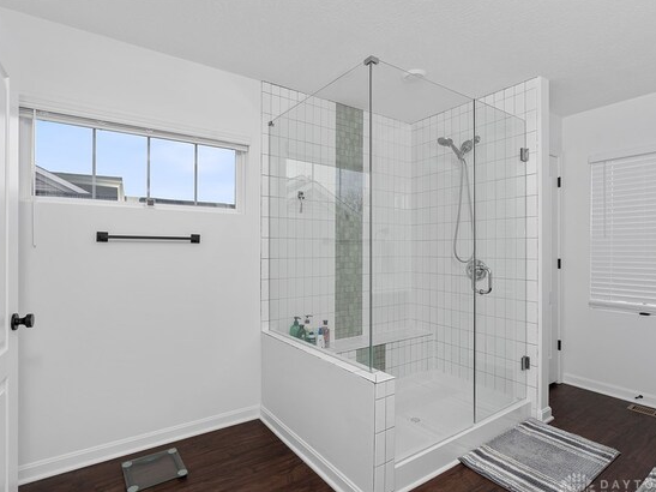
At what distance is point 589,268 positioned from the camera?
321 centimetres

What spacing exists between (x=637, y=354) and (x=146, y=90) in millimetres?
4029

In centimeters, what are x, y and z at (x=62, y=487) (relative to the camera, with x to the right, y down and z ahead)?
(-135, 123, 175)

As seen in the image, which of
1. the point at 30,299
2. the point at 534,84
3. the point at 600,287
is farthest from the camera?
the point at 600,287

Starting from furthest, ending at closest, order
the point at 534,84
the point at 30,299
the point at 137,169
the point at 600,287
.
1. the point at 600,287
2. the point at 534,84
3. the point at 137,169
4. the point at 30,299

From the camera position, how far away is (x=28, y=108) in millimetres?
1780

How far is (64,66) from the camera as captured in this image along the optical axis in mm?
1867

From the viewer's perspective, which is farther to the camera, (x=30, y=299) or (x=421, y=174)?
(x=421, y=174)

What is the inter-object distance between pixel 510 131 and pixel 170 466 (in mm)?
3029

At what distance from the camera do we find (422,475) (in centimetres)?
189

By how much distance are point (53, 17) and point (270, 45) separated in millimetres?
1126

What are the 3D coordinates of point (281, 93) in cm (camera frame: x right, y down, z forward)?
(-35, -113, 266)

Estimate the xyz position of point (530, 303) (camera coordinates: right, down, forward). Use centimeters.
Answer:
(143, 40, 263)

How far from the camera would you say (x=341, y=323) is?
86.2 inches

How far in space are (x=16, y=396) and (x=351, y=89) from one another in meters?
2.13

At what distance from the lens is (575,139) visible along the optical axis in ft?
10.8

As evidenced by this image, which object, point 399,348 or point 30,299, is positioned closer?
point 30,299

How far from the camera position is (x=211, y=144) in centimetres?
239

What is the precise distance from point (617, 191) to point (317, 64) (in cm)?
262

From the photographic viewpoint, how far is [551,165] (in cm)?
330

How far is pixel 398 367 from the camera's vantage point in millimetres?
2184

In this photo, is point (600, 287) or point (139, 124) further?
point (600, 287)

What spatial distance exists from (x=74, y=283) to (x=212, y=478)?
4.23 ft
